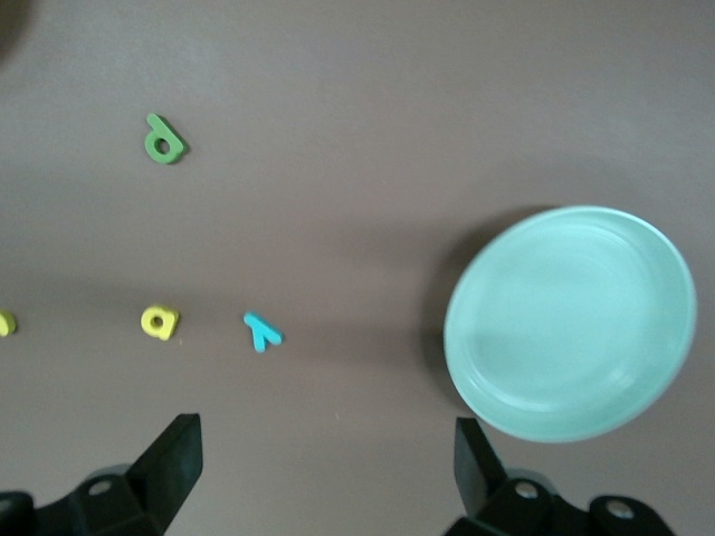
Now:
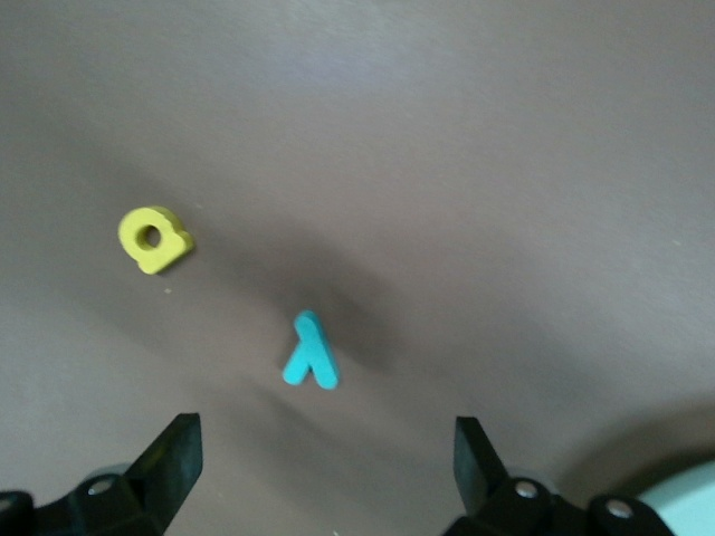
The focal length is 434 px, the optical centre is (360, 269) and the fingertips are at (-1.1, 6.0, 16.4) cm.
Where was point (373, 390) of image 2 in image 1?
[302, 331]
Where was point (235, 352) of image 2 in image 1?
[227, 352]
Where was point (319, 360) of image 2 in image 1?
[266, 332]
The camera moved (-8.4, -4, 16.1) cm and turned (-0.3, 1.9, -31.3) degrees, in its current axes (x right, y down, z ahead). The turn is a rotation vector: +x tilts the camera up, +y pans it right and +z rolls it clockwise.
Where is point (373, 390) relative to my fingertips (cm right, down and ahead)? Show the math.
Same point in image 1: (302, 331)
Lens distortion: small
Without the rotation = (302, 331) rotated by (0.3, -1.9, 31.3) degrees = (265, 286)
Disparity in x = 265 − 373 = -108 px
Pixels from centre = 265 − 360 = -95 px
Depth = (focal length × move right − pixels from centre × move ahead) ÷ disparity = (434 × (-8.4) − (-95) × 16.1) ÷ (-108) = (-3645.6 − (-1529.5)) ÷ (-108) = -2116.1 ÷ (-108) = 19.6 cm
Right of the camera = (x − centre x) × depth ÷ focal length = (373 − 360) × 19.6 ÷ 434 = 0.6 cm
Down from the camera = (y − centre y) × depth ÷ focal length = (390 − 269) × 19.6 ÷ 434 = 5.5 cm
From the fingertips = (right, down, depth) − fingertips = (0.6, 5.5, 19.6) − (-1.1, 6.0, 16.4) = (1.7, -0.5, 3.2) cm
Would closing now pinch that exact spot? no
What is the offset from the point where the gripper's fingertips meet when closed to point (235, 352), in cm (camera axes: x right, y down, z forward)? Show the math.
Same point in image 1: (227, 352)
Lens distortion: small
Without the rotation = (227, 352) rotated by (0.3, -1.9, 31.3) degrees = (188, 265)
Disparity in y = 265 − 352 = -87 px
Pixels from centre = 265 − 269 = -4 px
Depth = (focal length × move down − pixels from centre × move ahead) ÷ disparity = (434 × (-4) − (-4) × 16.1) ÷ (-87) = (-1736 − (-64.4)) ÷ (-87) = -1671.6 ÷ (-87) = 19.2 cm
Right of the camera = (x − centre x) × depth ÷ focal length = (235 − 360) × 19.2 ÷ 434 = -5.5 cm
Down from the camera = (y − centre y) × depth ÷ focal length = (352 − 269) × 19.2 ÷ 434 = 3.7 cm
From the fingertips = (right, down, depth) − fingertips = (-5.5, 3.7, 19.2) − (-1.1, 6.0, 16.4) = (-4.4, -2.3, 2.8) cm
Would closing now pinch that exact spot? no
